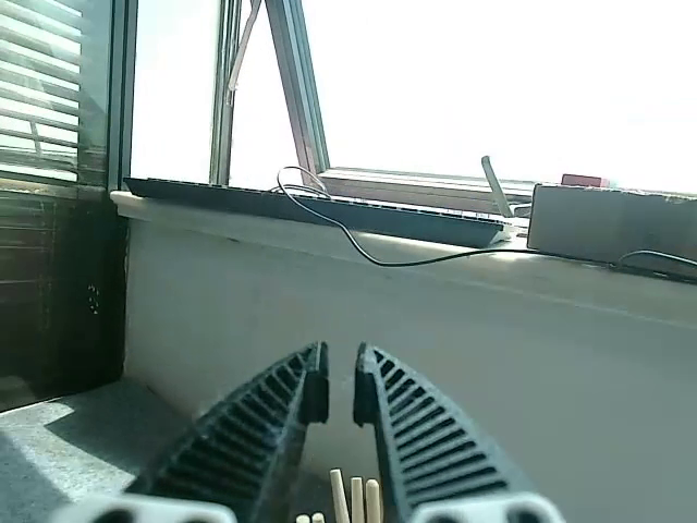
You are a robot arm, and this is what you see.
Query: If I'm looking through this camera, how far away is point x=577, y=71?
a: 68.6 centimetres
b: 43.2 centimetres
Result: a
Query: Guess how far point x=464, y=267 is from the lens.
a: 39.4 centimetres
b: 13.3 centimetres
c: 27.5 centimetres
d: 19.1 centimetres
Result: a
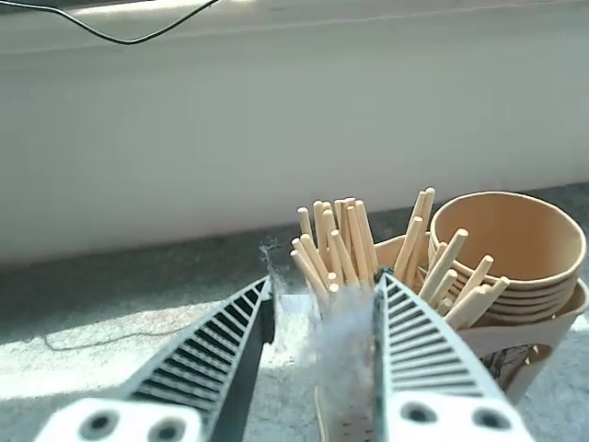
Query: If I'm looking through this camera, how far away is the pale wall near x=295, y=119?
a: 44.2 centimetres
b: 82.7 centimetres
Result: a
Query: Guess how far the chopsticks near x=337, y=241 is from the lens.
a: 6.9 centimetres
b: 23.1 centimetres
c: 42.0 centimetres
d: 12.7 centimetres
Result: b
